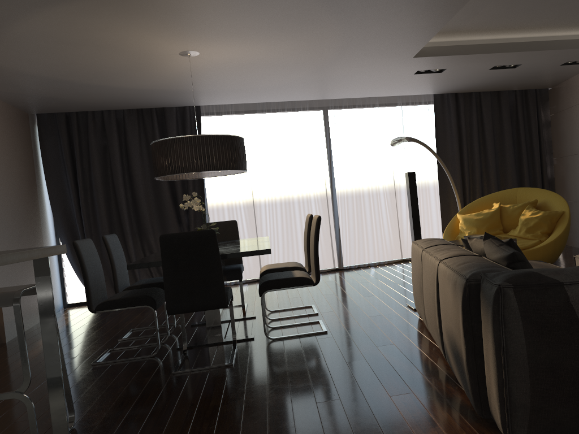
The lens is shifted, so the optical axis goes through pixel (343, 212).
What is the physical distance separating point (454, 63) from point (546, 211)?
81.3 inches

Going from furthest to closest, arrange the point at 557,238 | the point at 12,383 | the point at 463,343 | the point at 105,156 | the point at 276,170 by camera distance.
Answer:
the point at 276,170, the point at 105,156, the point at 557,238, the point at 12,383, the point at 463,343

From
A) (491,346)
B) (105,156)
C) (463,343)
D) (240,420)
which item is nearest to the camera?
(491,346)

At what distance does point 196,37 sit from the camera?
402cm

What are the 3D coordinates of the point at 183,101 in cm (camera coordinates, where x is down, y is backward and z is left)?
(-139, -626, 202)

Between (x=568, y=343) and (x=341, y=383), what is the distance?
4.66 feet

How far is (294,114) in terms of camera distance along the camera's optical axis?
7.41 m

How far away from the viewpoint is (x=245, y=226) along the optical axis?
23.6ft

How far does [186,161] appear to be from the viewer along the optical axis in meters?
4.05

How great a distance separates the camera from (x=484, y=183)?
787 centimetres

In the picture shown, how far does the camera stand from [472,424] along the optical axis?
7.44 feet

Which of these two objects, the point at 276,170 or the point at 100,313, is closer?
the point at 100,313

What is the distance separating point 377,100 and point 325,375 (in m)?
5.35

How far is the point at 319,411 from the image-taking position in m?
2.58

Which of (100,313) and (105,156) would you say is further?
(105,156)

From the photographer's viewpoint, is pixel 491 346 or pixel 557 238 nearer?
pixel 491 346

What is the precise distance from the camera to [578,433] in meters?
1.98

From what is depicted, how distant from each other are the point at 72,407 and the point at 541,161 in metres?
7.31

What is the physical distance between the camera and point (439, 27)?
173 inches

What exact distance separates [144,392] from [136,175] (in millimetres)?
4145

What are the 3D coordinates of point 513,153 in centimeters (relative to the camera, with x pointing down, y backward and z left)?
(-92, -784, -266)

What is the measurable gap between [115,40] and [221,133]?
3.23 metres

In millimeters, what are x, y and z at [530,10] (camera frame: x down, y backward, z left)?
(-1914, -4720, -1766)
